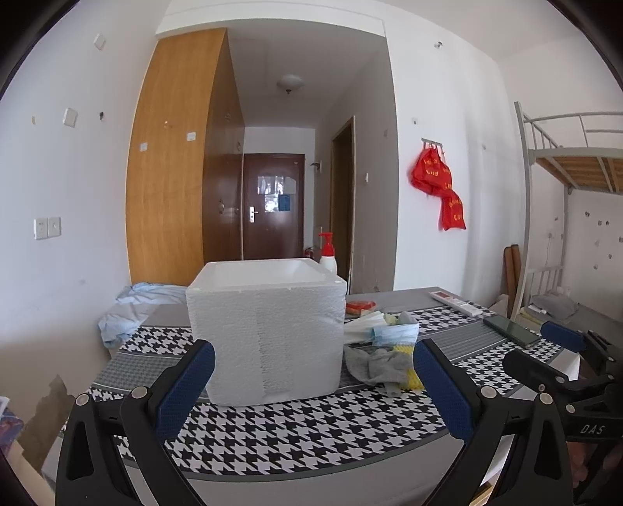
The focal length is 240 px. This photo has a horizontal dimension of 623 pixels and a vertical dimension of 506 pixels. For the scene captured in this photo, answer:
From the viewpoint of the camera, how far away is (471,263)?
1.74 meters

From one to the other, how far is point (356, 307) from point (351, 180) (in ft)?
6.97

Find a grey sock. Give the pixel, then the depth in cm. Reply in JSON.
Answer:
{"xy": [375, 364], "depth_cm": 33.4}

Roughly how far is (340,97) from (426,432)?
315.8 centimetres

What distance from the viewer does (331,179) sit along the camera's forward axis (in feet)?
9.60

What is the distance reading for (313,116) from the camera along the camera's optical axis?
3141mm

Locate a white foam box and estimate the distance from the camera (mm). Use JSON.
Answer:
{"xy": [267, 331], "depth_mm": 262}

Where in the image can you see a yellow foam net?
(410, 375)

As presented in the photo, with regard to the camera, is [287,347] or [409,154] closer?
[287,347]

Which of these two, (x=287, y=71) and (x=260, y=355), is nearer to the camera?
(x=260, y=355)

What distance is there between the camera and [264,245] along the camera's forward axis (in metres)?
3.96

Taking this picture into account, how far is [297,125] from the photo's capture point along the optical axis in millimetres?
3520

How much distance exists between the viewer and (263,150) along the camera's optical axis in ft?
11.82

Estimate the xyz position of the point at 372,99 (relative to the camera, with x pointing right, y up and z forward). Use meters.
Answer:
(0.507, 1.467, 1.630)

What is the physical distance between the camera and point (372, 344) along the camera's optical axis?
0.43 m

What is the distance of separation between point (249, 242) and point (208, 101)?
110.70 inches

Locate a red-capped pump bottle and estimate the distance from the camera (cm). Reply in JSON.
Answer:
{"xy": [328, 253], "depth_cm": 52.7}

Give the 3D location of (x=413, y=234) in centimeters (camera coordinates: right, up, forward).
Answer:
(69.5, 25.3, 155.5)

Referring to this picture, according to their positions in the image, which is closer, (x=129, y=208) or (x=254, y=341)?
(x=254, y=341)

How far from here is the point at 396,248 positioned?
5.098 feet

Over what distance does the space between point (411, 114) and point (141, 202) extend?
6.472 ft
